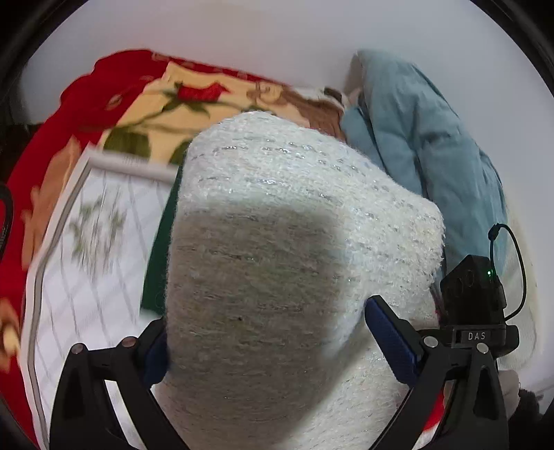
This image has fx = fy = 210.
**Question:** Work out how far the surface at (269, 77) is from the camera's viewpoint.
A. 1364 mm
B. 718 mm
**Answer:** B. 718 mm

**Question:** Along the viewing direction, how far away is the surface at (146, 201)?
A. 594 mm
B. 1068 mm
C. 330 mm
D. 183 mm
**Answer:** C. 330 mm

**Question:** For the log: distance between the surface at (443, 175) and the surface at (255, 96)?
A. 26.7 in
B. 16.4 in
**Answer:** A. 26.7 in

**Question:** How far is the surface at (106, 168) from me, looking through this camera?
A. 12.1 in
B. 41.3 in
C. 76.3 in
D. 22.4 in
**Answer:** A. 12.1 in

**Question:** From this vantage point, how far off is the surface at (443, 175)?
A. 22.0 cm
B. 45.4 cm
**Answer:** B. 45.4 cm

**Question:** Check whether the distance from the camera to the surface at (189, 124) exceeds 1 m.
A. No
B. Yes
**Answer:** A. No

